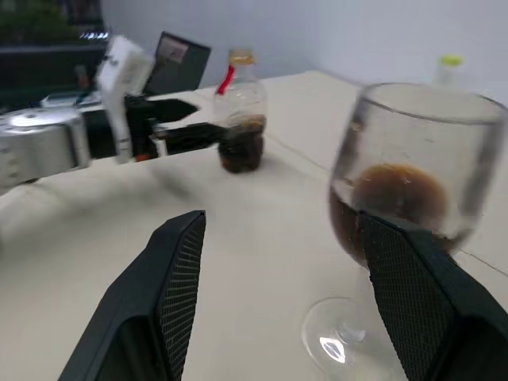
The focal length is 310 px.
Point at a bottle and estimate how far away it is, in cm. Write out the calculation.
Pixel: (240, 98)
Endpoints: (240, 49), (240, 171)
Apparent size = 171 - 49 = 122 px
Real size ~ 14.9 cm
Depth = focal length * real size / apparent size = 310 * 14.9 / 122 = 37.9 cm
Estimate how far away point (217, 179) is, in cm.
38.7
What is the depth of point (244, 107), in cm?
37.0
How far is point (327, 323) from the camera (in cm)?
23.5
